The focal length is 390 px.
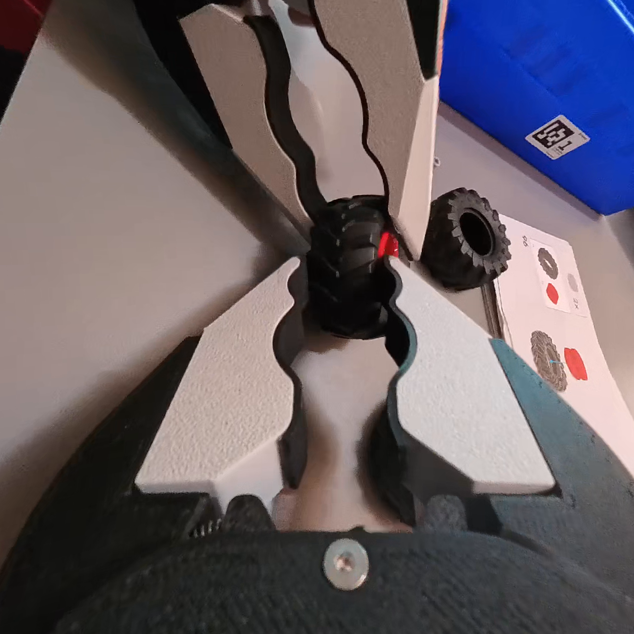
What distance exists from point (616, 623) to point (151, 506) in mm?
63

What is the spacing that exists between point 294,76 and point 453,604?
22.6 centimetres

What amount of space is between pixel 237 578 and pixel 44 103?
159 millimetres

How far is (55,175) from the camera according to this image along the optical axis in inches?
5.18

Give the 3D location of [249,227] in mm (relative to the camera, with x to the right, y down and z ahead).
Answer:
(-27, -39, 163)

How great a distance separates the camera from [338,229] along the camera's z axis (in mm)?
130

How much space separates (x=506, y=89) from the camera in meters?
0.249

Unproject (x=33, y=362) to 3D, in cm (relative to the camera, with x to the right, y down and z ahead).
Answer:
(-7.9, 1.2, 11.7)

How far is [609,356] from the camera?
290 millimetres

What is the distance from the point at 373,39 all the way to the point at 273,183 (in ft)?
0.191

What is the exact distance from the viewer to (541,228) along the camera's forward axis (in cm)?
29.3

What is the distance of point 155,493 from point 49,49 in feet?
0.529

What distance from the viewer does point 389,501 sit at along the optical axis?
6.17 inches

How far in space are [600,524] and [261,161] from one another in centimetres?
13.7

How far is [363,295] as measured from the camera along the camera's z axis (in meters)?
0.130

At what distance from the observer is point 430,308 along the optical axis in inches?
3.99

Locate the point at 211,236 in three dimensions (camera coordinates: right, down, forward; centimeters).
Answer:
(-4.0, -3.3, 15.3)

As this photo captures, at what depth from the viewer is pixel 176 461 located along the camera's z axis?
69 millimetres
